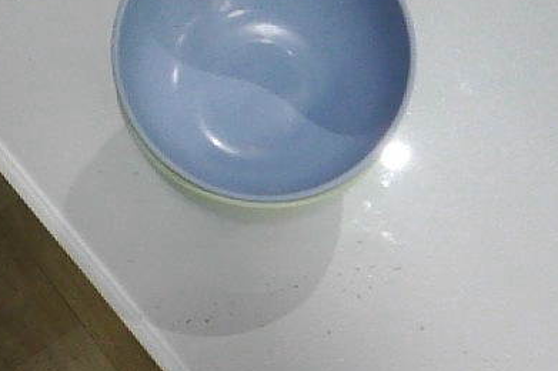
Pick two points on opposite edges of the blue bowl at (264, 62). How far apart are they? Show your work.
True span ~ 13.2 cm
Edges: (114, 69), (410, 69)
Apparent span = 410 - 114 = 296 px
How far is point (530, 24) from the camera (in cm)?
42.3
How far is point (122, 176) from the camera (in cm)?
36.9
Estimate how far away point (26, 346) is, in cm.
112.8
